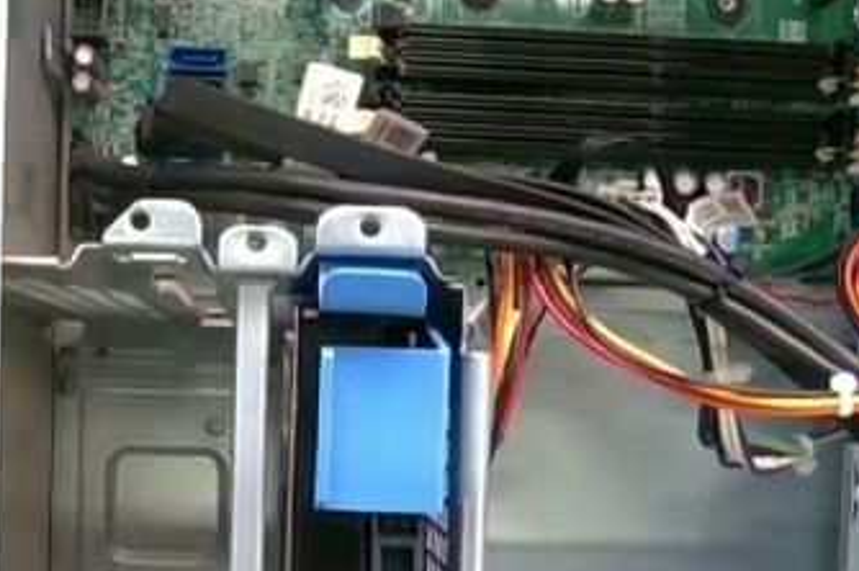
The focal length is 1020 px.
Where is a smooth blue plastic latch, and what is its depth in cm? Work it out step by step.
Position in the image: (384, 397)
Opposite edges: (380, 514), (386, 347)
Apparent size = sqrt((386 - 380)^2 + (514 - 347)^2) = 167 px
Physical size ≈ 2.6 cm
Distance from the camera = focal length * physical size / apparent size = 1020 * 2.6 / 167 = 15.9 cm
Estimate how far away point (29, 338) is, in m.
0.274
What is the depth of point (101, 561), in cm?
31.3
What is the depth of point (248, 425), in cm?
16.4
